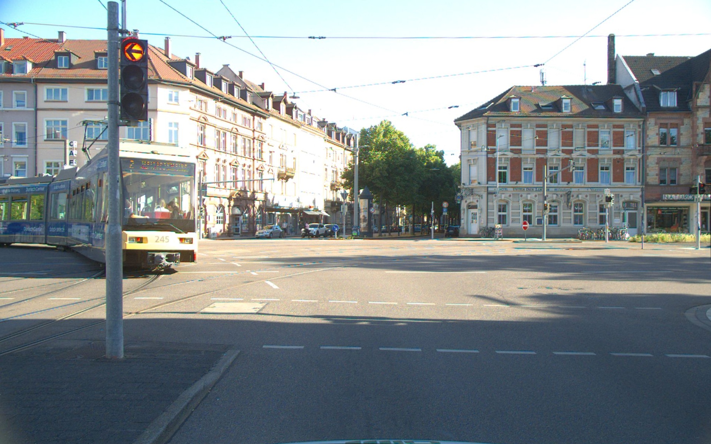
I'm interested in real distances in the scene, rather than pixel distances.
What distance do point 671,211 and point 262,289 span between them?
56.2 m

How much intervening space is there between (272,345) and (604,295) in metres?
7.87

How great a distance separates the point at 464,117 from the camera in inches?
2356

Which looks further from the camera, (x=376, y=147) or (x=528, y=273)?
(x=376, y=147)

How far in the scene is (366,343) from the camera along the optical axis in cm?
733

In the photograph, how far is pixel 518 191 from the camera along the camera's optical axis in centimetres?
5788

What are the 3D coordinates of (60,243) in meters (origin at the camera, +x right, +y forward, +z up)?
(-13.00, 25.89, -1.04)

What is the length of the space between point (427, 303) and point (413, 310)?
0.97 m

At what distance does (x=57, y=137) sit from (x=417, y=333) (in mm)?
58447

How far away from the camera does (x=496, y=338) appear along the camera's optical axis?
7.74 metres

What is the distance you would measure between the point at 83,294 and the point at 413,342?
706 centimetres

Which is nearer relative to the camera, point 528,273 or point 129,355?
point 129,355

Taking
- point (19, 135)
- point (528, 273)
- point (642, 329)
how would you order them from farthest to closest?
point (19, 135) → point (528, 273) → point (642, 329)

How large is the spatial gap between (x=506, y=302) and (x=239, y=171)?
61235 millimetres

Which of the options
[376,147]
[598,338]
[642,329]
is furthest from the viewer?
[376,147]

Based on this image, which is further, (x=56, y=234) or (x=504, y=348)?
(x=56, y=234)

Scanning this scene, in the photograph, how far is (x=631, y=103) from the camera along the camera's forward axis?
5993 cm

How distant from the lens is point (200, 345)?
6869mm

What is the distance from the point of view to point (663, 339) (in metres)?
7.98

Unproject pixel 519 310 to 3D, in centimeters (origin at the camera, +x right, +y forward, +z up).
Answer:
(268, 1013, -149)

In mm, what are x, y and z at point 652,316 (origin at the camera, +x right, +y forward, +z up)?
(4785, 9815, -1540)

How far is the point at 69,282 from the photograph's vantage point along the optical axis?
1372 cm

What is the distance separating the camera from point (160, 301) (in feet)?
33.9
